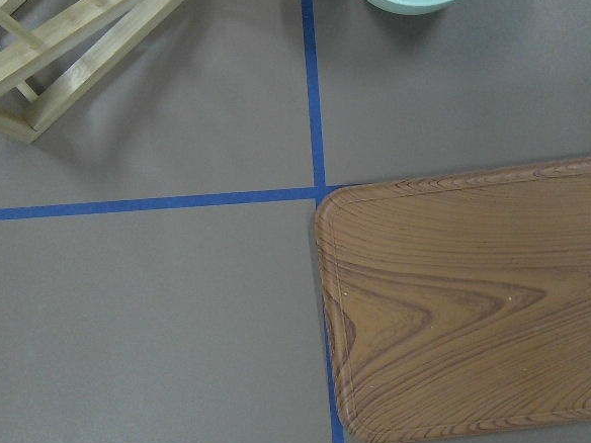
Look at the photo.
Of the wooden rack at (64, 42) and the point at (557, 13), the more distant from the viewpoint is the point at (557, 13).
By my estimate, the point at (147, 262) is 41.2 centimeters from the camera.
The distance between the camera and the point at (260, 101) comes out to 41.6 centimeters.
